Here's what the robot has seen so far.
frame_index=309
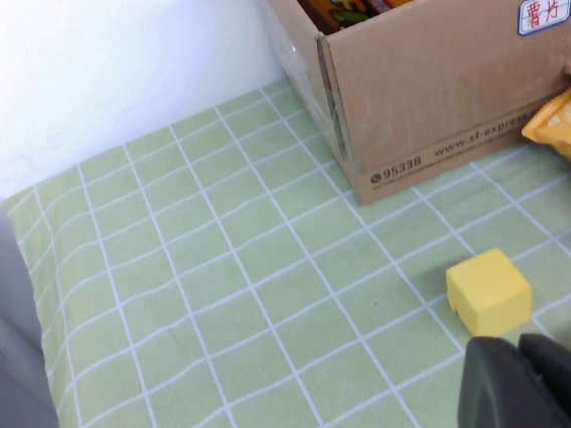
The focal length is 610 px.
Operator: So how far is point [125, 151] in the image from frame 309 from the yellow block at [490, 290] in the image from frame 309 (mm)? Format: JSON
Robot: {"estimate_mm": 404}
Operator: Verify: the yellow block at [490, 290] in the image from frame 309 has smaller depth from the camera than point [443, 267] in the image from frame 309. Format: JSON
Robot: {"estimate": true}
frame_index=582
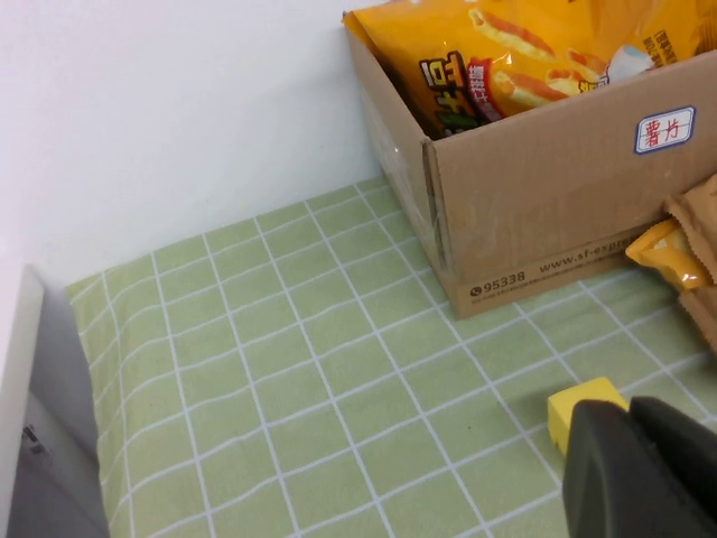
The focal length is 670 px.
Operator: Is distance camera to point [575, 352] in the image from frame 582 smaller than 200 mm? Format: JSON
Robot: {"estimate": false}
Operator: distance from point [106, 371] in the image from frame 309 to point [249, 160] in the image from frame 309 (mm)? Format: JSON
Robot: {"estimate_mm": 232}
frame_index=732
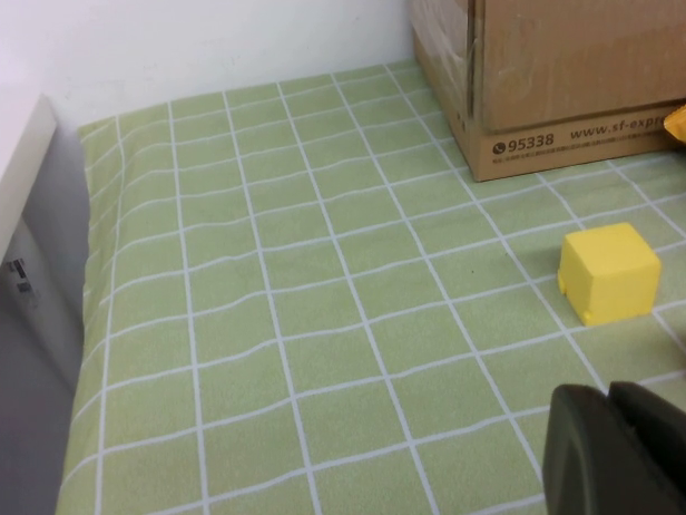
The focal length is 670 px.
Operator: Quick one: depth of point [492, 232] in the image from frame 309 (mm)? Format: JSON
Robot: {"estimate_mm": 451}
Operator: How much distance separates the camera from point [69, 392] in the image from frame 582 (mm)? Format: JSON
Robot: {"estimate_mm": 743}
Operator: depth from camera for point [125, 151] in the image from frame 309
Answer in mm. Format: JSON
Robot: {"estimate_mm": 633}
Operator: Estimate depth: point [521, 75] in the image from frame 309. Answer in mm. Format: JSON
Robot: {"estimate_mm": 442}
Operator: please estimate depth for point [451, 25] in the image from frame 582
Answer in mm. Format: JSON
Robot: {"estimate_mm": 467}
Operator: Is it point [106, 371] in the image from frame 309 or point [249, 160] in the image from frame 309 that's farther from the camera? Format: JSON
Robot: {"estimate": "point [249, 160] in the image from frame 309"}
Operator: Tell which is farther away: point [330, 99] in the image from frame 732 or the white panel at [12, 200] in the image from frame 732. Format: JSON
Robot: {"estimate": "point [330, 99] in the image from frame 732"}
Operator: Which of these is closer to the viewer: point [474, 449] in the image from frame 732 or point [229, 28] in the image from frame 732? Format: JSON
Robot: {"estimate": "point [474, 449] in the image from frame 732"}
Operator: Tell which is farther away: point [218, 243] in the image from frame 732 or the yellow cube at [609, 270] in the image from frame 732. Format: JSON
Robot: {"estimate": "point [218, 243] in the image from frame 732"}
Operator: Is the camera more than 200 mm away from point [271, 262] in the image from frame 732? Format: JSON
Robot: {"estimate": true}
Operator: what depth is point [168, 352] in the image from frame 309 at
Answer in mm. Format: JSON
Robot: {"estimate_mm": 445}
